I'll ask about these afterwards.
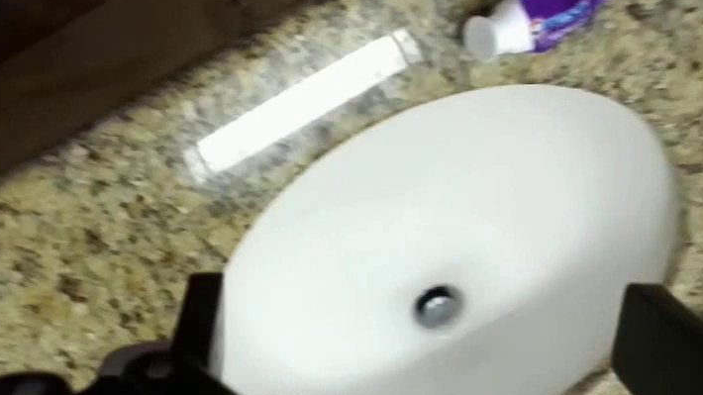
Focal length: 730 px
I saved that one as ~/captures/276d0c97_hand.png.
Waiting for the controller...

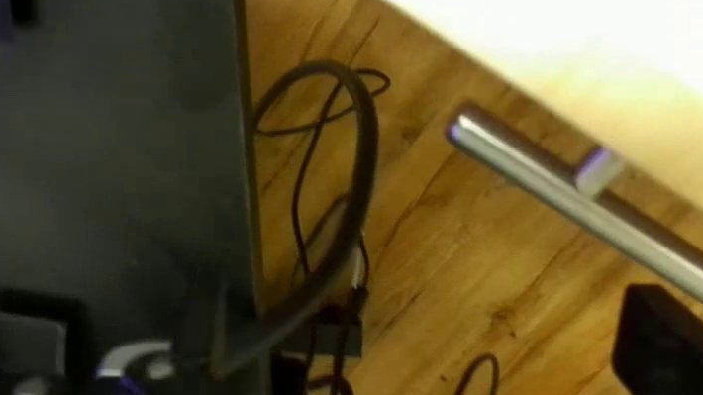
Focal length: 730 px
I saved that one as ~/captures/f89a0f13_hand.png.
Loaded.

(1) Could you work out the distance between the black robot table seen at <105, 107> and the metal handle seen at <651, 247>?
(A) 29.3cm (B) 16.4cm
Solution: (B)
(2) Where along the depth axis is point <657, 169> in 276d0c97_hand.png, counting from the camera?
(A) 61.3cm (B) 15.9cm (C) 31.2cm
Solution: (A)
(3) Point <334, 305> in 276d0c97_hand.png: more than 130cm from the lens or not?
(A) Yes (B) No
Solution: (B)
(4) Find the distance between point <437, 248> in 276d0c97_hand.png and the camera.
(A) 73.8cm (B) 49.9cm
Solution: (A)
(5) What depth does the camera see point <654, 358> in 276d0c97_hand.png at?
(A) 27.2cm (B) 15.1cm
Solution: (B)
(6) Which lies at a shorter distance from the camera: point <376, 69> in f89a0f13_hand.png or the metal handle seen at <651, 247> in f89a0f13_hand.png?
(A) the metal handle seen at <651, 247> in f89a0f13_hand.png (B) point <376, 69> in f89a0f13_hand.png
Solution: (A)
